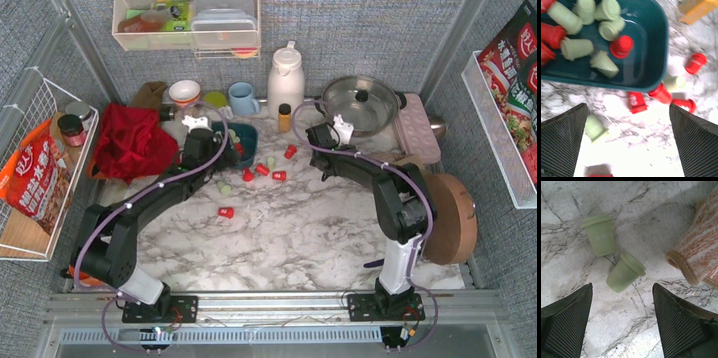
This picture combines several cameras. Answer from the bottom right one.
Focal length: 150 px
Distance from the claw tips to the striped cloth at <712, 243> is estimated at 9 cm.
